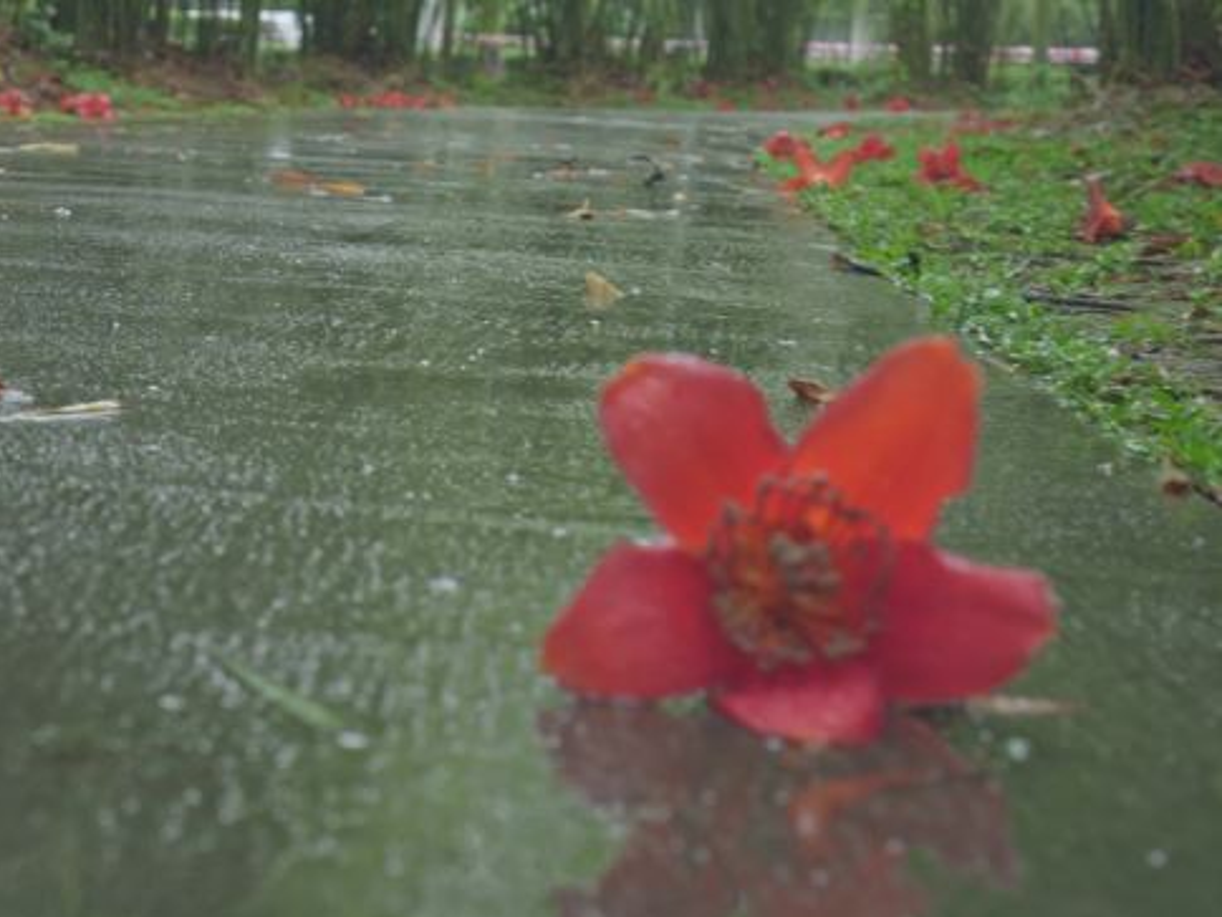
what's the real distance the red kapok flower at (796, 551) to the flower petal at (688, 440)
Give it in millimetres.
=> 39 mm.
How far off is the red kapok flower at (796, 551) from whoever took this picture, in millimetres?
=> 591 mm.
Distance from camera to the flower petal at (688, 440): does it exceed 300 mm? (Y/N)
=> Y.
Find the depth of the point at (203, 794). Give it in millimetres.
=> 549 mm.
